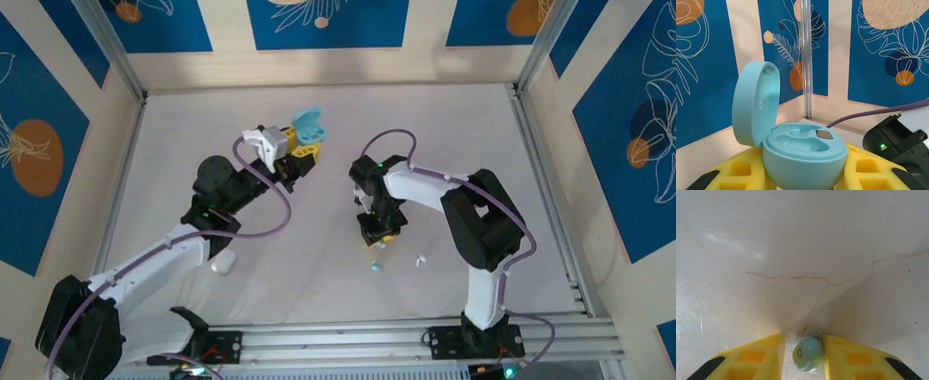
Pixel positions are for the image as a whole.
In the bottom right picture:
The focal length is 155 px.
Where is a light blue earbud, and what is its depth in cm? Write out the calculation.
Location: (808, 353)
Endpoints: (805, 371), (811, 337)
Size in pixels = sqrt((811 - 805)^2 + (371 - 337)^2) = 35 px
True size: about 1.8 cm
Depth = focal length * true size / size in pixels = 155 * 1.8 / 35 = 8.0 cm
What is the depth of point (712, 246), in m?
0.064
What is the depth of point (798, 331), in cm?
8.8
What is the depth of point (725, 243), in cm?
6.3
